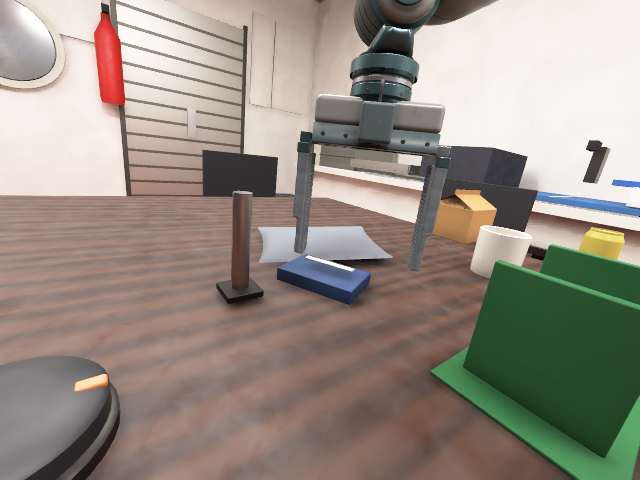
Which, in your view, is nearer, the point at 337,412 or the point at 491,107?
the point at 337,412

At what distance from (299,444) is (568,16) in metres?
3.071

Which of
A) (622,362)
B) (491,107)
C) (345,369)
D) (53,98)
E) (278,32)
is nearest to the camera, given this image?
(622,362)

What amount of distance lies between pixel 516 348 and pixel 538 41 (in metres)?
2.900

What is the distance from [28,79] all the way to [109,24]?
3.026ft

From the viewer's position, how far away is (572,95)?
6.598ft

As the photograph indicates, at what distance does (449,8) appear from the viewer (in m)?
0.265

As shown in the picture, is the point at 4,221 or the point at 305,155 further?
the point at 4,221

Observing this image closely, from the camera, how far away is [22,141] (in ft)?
9.085

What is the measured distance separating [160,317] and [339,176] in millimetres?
2625

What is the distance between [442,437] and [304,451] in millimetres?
109

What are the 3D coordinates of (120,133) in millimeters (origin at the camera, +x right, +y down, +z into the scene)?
(-2282, -1218, 3197)

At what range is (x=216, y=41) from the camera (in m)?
3.468

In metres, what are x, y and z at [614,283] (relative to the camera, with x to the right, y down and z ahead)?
(0.326, 0.048, 0.310)

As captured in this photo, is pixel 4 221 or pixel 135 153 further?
pixel 135 153

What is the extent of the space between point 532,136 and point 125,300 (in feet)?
9.289

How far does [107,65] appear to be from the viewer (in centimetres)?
283.5

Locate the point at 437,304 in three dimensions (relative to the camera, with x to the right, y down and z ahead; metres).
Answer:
(0.182, 0.100, 0.434)

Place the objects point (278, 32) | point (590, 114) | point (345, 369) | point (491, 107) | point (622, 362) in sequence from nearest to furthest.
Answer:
point (622, 362) → point (345, 369) → point (590, 114) → point (491, 107) → point (278, 32)

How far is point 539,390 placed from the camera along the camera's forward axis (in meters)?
0.239

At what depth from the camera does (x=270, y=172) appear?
5.584 feet

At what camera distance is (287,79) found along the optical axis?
4123 mm

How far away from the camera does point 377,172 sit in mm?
3077
